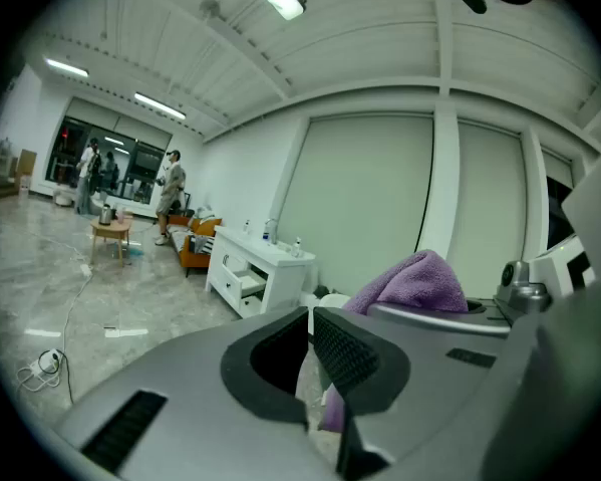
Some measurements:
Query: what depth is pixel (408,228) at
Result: About 3.6 feet
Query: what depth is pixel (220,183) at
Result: About 8.9 feet
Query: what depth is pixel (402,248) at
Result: About 3.7 feet
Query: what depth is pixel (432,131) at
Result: About 3.2 feet
